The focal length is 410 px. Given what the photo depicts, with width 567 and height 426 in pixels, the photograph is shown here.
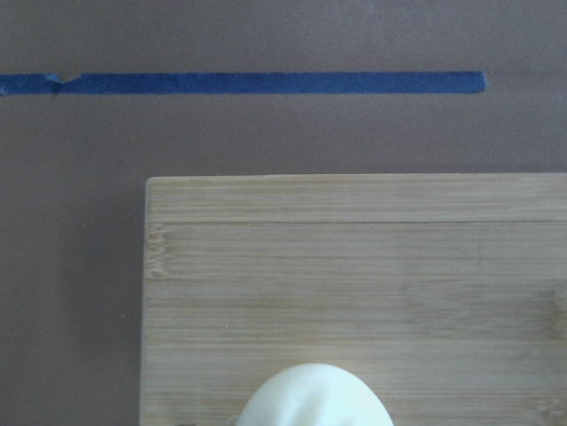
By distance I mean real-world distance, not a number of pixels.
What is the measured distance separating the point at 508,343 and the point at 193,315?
0.409 feet

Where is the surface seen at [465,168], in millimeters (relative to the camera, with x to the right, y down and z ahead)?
(81, -19, 183)

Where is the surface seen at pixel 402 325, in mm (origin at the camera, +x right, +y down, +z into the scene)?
(47, 45, 161)

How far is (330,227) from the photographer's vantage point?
0.545 ft

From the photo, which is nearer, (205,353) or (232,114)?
(205,353)

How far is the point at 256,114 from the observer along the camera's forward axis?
0.188 m

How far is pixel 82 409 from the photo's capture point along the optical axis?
7.09 inches

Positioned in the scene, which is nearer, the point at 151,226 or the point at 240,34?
the point at 151,226

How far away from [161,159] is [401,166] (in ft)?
0.358

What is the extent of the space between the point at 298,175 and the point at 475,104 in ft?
0.293

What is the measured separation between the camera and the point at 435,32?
189 mm

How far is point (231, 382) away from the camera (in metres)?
0.162

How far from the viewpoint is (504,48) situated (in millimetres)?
187

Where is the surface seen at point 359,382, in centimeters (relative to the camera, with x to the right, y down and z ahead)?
(2.7, 6.3, 15.1)

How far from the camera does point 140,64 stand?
19.2cm

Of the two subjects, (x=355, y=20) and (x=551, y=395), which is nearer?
(x=551, y=395)

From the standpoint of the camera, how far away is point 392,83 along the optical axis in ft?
0.615

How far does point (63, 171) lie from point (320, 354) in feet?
0.462

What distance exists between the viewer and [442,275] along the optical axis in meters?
0.163

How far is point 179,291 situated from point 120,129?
0.082 m

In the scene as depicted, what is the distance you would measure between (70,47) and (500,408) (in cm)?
24.3
